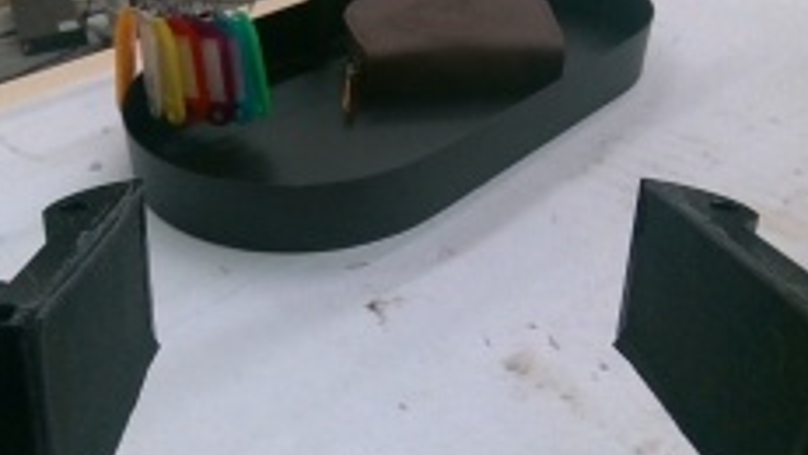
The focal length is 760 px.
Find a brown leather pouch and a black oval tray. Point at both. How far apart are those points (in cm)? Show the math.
Brown leather pouch: pixel (452, 43), depth ~ 36.5 cm
Black oval tray: pixel (316, 187), depth ~ 26.4 cm
Gap in the image plane ~ 9.9 cm
Depth gap = 36.5 - 26.4 = 10.1 cm
Distance = sqrt(gap in the image plane**2 + depth gap**2) = sqrt(9.9**2 + 10.1**2) = 14.1 cm
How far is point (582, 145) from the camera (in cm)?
33.6
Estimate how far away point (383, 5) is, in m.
0.403
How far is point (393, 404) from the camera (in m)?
0.219
